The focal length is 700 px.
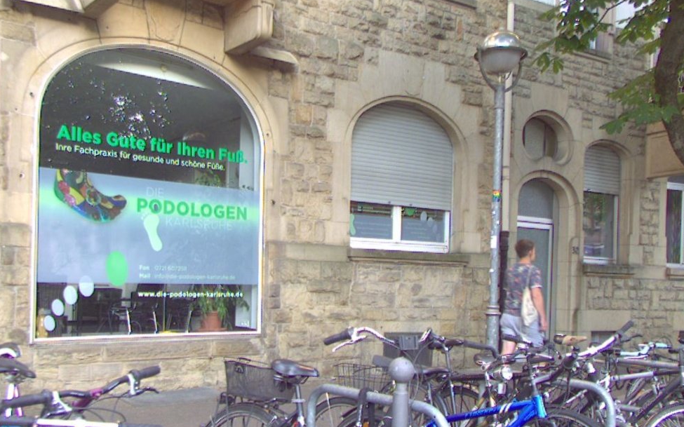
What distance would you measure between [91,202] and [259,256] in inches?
86.6

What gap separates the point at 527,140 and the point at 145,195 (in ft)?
22.3

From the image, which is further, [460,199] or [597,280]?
[597,280]

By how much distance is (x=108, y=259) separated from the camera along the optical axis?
713 centimetres

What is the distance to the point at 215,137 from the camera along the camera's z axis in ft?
34.0

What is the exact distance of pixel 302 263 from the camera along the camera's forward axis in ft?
28.8

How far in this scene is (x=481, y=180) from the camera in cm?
1076

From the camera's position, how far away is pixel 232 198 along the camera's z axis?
825 centimetres

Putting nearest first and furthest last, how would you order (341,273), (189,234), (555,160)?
1. (189,234)
2. (341,273)
3. (555,160)

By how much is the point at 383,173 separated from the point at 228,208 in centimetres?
262

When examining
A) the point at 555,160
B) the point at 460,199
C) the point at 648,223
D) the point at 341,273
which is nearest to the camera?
the point at 341,273

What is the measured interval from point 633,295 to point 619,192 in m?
1.75

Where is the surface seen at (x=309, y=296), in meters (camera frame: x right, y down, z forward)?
(-0.43, 1.02, 8.85)

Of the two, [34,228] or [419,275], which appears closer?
[34,228]

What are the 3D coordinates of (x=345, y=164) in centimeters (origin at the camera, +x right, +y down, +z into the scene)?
(3, -61, 936)

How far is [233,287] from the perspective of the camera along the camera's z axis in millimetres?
8551

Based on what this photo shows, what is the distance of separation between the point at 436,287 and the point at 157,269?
4215mm

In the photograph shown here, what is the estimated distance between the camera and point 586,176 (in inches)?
482

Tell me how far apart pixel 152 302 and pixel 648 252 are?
29.1 feet

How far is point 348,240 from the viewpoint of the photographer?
9.30 m

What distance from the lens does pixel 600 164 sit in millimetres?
12681

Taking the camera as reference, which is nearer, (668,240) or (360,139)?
(360,139)

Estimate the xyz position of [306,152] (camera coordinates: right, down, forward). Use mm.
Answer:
(-462, -735, 8983)
